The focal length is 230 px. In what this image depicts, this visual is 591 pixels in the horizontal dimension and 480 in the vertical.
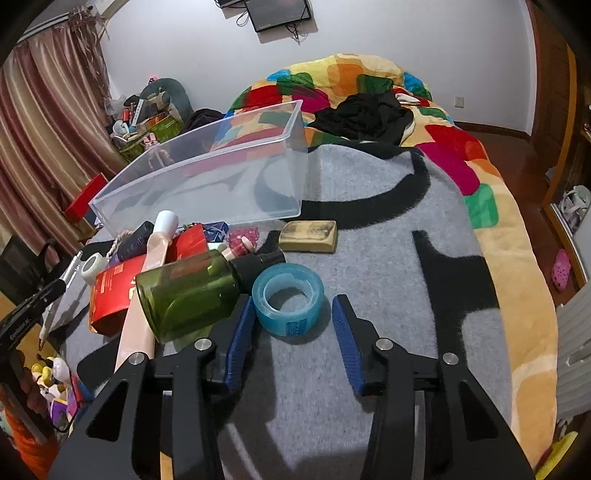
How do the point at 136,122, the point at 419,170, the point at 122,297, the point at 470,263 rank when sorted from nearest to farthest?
the point at 470,263 < the point at 122,297 < the point at 419,170 < the point at 136,122

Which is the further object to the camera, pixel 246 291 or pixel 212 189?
pixel 212 189

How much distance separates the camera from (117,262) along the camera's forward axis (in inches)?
6.55

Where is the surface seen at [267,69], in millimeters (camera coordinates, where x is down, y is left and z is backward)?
(-1299, 167, -1322)

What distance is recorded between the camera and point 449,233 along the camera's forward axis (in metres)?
0.139

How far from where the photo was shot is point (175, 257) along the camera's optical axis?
16.2cm

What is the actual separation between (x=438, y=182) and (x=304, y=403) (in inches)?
8.17

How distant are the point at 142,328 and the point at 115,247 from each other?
0.172m

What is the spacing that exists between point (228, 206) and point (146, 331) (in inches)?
4.75

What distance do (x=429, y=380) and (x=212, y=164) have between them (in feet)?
0.601

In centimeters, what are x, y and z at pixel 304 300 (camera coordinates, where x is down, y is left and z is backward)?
(3.1, -0.8, -12.5)

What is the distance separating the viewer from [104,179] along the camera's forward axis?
0.883 metres

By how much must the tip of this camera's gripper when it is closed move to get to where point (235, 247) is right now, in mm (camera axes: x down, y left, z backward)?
(-35, 40, -30)

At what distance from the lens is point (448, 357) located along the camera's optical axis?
0.061m

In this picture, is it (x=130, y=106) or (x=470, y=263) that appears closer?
(x=470, y=263)

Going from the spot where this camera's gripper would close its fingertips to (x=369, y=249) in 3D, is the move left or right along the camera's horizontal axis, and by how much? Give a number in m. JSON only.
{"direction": "right", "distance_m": 0.053}

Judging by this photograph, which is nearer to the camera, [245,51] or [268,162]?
[268,162]

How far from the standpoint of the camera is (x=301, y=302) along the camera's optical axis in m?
0.124

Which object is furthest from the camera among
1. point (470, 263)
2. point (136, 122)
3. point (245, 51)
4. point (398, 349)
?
point (136, 122)

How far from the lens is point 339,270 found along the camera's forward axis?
14.4 cm

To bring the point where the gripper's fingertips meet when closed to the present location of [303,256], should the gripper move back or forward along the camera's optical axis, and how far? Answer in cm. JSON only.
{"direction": "forward", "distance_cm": 3.0}

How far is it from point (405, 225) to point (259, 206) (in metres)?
0.118

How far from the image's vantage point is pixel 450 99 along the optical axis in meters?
1.183

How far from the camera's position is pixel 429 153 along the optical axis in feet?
1.290

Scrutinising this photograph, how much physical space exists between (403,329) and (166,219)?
189mm

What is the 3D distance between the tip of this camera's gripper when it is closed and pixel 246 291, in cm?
2.8

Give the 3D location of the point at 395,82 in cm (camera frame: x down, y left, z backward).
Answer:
(-61.5, -39.5, -63.1)
